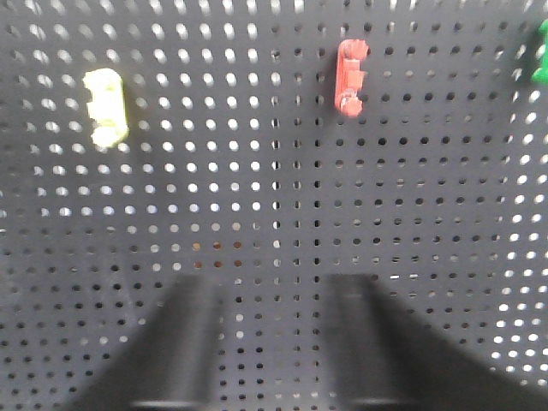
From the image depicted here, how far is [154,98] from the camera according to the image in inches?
12.18

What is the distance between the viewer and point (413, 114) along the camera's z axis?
1.061 feet

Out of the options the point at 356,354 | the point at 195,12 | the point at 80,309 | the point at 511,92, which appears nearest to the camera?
the point at 356,354

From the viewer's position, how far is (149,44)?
0.30 metres

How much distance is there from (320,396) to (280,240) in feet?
0.53

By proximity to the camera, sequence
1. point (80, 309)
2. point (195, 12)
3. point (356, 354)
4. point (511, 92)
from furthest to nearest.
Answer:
point (80, 309) > point (511, 92) > point (195, 12) > point (356, 354)

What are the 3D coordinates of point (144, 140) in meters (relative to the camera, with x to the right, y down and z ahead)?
(-0.096, -0.038, 0.318)

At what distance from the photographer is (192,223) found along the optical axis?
337 millimetres

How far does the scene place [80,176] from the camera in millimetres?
323

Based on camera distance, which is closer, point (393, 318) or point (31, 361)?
point (393, 318)

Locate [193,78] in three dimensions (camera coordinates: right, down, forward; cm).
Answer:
(-5.8, -8.2, 30.7)

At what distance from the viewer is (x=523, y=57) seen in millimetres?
316

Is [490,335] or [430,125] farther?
[490,335]

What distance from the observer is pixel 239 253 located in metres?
0.35

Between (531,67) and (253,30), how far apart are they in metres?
0.21

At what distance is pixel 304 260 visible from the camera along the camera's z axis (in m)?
0.35

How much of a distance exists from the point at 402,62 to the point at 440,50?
0.03 m

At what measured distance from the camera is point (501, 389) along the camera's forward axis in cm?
6.4

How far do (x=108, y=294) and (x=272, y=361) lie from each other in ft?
0.50

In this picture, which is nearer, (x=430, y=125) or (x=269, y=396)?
(x=430, y=125)

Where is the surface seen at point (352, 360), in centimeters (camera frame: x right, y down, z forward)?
(1.5, 3.3, 8.4)

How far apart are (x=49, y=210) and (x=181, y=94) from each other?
5.40 inches
